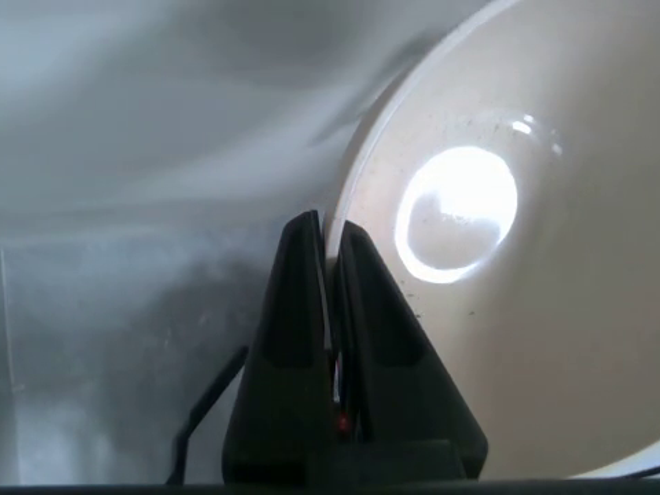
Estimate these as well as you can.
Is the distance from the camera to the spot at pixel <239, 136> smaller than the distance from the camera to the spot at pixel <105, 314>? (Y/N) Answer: Y.
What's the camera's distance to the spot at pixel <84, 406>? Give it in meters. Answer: 0.717
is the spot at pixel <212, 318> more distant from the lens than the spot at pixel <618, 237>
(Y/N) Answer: Y.
